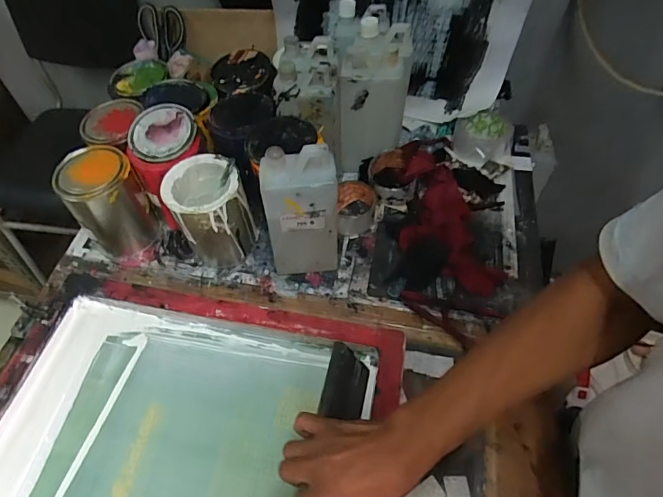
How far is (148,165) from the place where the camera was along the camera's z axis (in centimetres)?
61.2

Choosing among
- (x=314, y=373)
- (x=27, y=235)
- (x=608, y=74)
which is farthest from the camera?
(x=27, y=235)

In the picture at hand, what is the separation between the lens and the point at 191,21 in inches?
30.96

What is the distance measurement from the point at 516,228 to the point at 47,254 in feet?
3.367

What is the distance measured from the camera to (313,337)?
60.0 centimetres

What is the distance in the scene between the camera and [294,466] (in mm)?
418

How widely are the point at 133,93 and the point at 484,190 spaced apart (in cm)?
60.5

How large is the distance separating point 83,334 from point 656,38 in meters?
1.074

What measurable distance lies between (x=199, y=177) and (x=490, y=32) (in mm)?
536

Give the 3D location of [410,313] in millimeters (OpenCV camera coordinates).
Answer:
(110, 91, 624)

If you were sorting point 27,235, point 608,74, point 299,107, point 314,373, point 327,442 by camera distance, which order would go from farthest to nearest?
1. point 27,235
2. point 608,74
3. point 299,107
4. point 314,373
5. point 327,442

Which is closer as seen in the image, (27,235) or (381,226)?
(381,226)

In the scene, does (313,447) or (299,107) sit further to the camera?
(299,107)

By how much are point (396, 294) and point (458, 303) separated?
0.086 m

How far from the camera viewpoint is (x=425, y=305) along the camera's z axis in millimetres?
628

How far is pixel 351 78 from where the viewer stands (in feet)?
2.116

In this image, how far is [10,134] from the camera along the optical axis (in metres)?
1.089

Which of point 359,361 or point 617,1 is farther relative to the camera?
point 617,1

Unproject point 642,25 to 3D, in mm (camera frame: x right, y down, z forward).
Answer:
(536, -386, 796)

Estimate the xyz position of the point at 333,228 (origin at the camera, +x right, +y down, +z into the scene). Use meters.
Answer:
(0.002, -0.027, 0.592)

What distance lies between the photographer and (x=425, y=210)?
2.302 feet

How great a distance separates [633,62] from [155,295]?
3.073ft

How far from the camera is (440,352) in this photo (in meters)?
0.588
